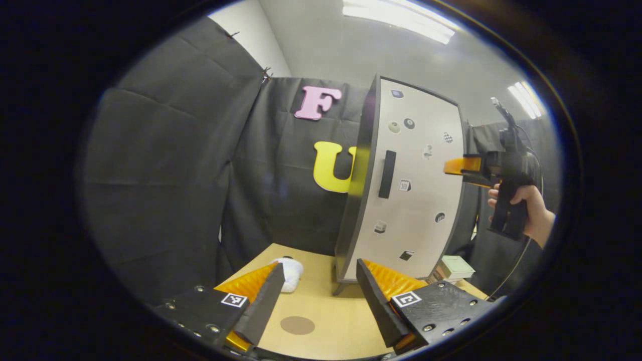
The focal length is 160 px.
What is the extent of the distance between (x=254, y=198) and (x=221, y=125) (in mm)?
594

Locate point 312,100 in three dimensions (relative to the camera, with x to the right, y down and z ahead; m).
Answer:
(-0.062, -0.708, 1.075)

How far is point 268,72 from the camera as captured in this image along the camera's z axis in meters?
1.202

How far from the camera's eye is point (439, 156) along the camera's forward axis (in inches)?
17.80

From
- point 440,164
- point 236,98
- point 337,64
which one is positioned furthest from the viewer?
point 337,64

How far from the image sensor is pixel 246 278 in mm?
100

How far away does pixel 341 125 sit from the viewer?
3.406ft

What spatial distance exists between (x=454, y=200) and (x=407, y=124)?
36.7 cm

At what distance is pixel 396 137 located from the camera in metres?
0.461

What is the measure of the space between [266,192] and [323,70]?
8.453 feet

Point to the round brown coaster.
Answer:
[298, 324]

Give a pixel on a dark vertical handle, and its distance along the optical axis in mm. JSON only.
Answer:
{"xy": [386, 174], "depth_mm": 459}

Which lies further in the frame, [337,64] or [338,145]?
[337,64]

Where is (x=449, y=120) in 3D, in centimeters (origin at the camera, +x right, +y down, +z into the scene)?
(52.3, -28.2, 44.5)

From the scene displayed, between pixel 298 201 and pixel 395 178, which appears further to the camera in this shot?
pixel 298 201

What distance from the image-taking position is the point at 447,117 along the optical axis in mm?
445

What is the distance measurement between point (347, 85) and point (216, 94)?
101.3 centimetres

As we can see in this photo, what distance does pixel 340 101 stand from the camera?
1.076 metres

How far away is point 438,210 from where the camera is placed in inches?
17.83
